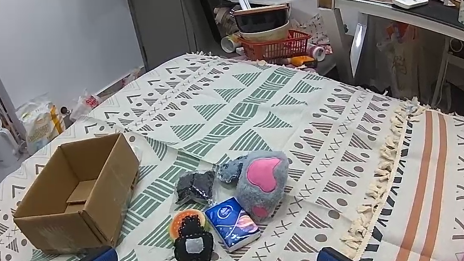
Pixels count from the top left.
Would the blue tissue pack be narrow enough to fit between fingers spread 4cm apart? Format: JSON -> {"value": false}
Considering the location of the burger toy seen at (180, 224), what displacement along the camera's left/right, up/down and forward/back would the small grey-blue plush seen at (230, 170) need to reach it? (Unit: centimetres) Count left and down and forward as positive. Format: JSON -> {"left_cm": 7, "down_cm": 8, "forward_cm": -6}
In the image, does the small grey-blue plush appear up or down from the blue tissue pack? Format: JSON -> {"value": "up"}
